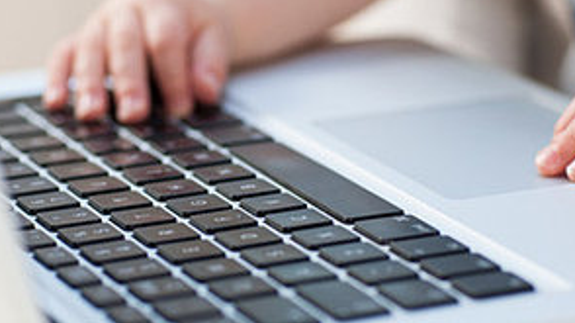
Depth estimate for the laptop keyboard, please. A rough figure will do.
Close to 29 inches.

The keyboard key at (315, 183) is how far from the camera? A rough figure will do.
The depth is 31 inches.

